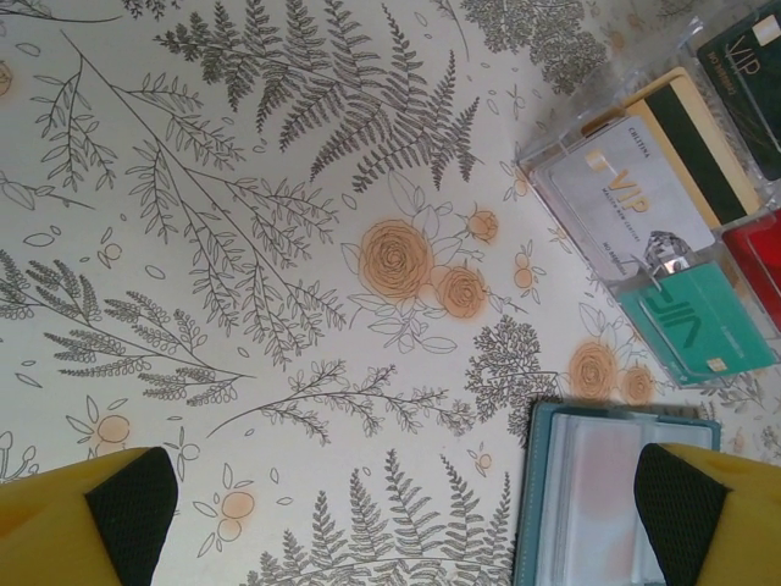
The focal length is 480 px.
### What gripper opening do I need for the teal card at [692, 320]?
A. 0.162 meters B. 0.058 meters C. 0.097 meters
B

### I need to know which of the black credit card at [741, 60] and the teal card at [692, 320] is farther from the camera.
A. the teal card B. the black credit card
A

